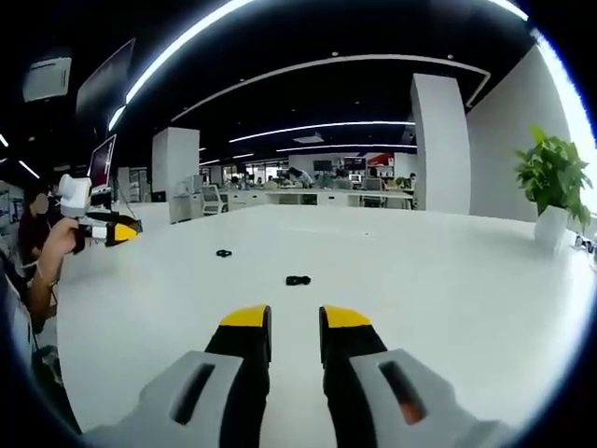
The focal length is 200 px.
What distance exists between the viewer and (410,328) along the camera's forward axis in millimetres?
162

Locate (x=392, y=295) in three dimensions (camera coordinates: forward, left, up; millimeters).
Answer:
(228, -124, -91)

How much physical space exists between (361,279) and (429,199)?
8.359 feet

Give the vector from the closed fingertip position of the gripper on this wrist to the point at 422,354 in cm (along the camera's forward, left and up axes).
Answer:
(-0.4, -10.0, -6.0)

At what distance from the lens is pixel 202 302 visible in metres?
0.232

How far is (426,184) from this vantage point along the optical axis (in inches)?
85.65

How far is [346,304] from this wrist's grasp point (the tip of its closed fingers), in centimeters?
11.4

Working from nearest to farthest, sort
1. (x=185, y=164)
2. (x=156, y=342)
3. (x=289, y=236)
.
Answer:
(x=156, y=342) → (x=289, y=236) → (x=185, y=164)

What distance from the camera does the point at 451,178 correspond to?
1974 millimetres

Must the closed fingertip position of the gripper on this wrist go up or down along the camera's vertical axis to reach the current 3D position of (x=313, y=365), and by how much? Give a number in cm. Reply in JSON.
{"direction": "down", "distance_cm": 6.2}

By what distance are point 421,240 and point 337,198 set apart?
205.8 centimetres

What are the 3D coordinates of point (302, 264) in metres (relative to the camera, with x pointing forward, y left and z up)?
(0.354, -0.008, -0.069)

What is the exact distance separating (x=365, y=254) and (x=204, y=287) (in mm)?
303

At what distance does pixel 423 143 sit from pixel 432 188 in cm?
63.9

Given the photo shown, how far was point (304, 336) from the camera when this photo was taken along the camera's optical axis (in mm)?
174

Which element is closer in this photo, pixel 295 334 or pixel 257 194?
pixel 295 334

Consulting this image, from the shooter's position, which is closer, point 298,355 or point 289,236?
point 298,355

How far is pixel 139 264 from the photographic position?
14.02 inches

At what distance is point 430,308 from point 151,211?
93.28 inches

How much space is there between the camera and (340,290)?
0.256m

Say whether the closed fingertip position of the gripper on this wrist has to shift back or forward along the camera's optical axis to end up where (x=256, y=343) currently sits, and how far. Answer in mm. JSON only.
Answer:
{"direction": "back", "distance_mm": 56}

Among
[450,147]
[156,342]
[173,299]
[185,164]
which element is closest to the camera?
[156,342]

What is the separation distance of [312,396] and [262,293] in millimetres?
169

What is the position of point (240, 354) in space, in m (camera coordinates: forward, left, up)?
(0.064, 0.023, -0.051)

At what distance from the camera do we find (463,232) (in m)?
0.444

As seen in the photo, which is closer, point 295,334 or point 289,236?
point 295,334

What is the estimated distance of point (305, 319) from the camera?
0.201m
